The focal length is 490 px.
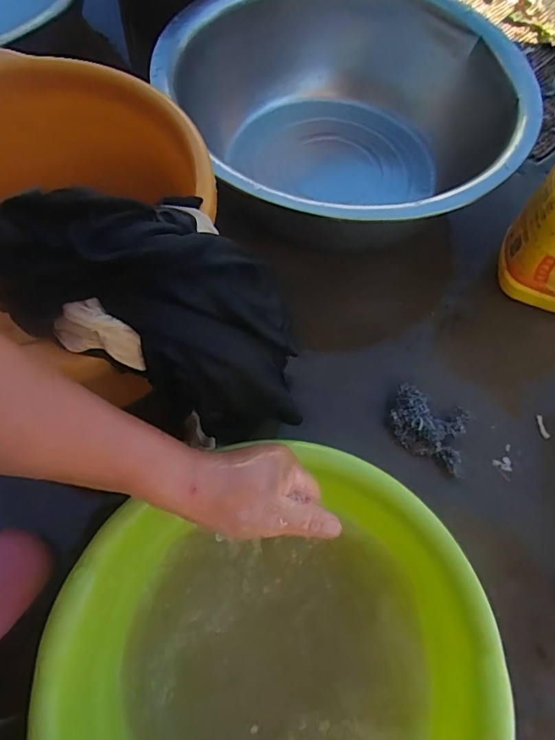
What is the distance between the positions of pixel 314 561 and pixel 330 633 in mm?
65

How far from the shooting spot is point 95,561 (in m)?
0.41

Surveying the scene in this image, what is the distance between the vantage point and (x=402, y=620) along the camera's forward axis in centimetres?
47.4

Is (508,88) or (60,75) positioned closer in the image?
(60,75)

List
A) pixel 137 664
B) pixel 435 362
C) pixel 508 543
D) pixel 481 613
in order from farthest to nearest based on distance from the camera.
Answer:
pixel 435 362, pixel 508 543, pixel 137 664, pixel 481 613

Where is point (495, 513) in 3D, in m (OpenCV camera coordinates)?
(0.263, 0.172, 0.599)

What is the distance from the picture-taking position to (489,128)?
745 mm

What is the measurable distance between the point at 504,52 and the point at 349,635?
80.7 centimetres

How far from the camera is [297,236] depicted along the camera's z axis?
2.143ft

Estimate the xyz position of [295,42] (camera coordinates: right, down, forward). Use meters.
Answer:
(0.029, -0.547, 0.788)

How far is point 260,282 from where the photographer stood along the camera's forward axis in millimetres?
374

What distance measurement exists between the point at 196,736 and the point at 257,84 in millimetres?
890

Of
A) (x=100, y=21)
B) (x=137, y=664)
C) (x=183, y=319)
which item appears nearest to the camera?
(x=183, y=319)

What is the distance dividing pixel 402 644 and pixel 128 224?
0.44 metres

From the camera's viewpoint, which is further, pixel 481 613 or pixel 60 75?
pixel 60 75

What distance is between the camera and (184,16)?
28.04 inches

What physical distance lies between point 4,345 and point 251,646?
0.37 m

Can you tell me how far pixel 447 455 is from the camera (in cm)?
60.6

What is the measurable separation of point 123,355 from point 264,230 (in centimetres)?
32.8

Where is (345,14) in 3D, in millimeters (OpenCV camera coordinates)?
(110, -577, 761)

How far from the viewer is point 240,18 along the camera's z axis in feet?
2.45

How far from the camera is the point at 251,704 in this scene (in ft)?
1.56

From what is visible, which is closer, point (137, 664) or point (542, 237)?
point (137, 664)
